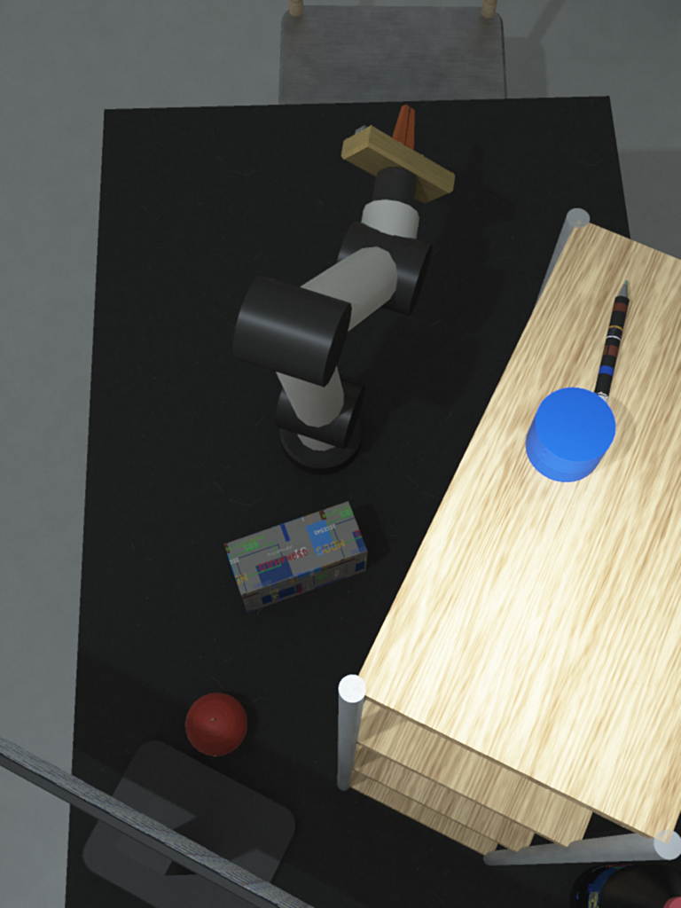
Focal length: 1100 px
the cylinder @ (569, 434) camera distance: 2.2 ft
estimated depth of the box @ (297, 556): 4.4 ft
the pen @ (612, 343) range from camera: 2.3 ft
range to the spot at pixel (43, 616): 7.3 ft
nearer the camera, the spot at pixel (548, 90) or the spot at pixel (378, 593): the spot at pixel (378, 593)
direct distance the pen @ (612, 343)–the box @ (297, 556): 2.3 ft
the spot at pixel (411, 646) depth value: 2.1 ft
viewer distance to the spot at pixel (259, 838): 4.3 ft
